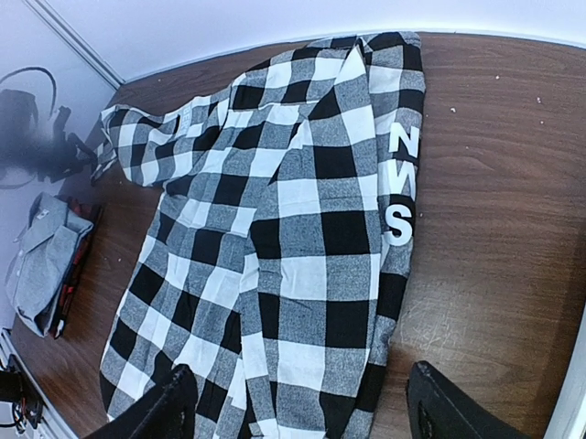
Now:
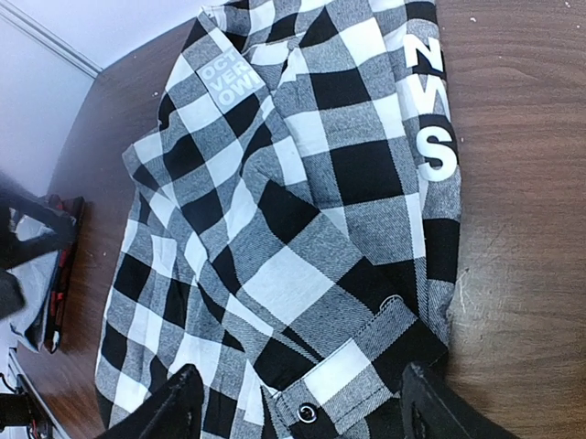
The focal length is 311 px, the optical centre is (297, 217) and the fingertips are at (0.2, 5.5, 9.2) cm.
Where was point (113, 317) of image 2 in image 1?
[126, 316]
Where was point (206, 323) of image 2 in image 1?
[209, 328]
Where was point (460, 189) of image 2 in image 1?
[410, 254]
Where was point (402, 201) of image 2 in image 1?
[368, 258]
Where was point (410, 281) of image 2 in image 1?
[365, 315]
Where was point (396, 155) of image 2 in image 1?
[369, 224]
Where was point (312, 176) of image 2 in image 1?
[306, 231]
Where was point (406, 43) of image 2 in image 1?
[393, 130]
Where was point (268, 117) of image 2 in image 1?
[276, 176]
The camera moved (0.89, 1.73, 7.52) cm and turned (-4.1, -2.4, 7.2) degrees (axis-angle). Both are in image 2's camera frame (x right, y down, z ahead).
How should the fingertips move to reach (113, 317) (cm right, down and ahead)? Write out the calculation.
Same point in image 1: (126, 316)
Lens distortion: too large to triangulate
Depth by eye ≈ 26.7 cm
Right of the camera ≈ -18.7 cm
Down from the camera ≈ 10.2 cm
Offset = (right, down, depth) − fingertips = (-18.7, 10.2, 26.7) − (0.2, 5.5, 9.2) = (-18.9, 4.7, 17.5) cm
Between the fingers? no
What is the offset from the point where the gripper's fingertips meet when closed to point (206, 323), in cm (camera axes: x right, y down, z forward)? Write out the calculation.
Same point in image 1: (209, 328)
Lens distortion: small
With the camera's turn undone = (209, 328) rotated by (4.1, 2.4, -7.2) degrees = (237, 312)
Shift in x = 237 − 206 = 31 px
Pixels from centre = 237 − 297 = -60 px
Depth = (focal length × move right − pixels from centre × move ahead) / shift = (311 × 0.89 − (-60) × 7.52) / 31 = (276.79 − (-451.2)) / 31 = 727.99 / 31 = 23.5 cm
Right of the camera ≈ -7.4 cm
Down from the camera ≈ 8.6 cm
Offset = (right, down, depth) − fingertips = (-7.4, 8.6, 23.5) − (0.2, 5.5, 9.2) = (-7.6, 3.1, 14.3) cm
Between the fingers? no
